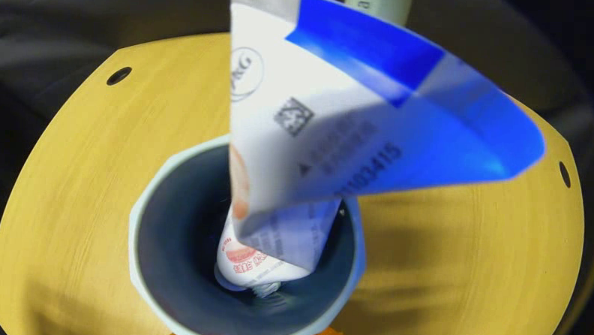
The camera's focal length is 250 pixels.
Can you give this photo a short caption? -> Tubes over a round container
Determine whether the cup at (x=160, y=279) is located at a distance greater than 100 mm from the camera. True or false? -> False.
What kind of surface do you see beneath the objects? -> They are on a yellowish, wood-look surface with curved edges.
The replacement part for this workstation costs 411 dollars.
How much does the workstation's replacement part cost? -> 411 dollars
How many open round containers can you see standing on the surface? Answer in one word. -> One
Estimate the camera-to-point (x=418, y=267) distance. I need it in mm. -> Point (x=418, y=267) has a depth from the camera of 186 mm.
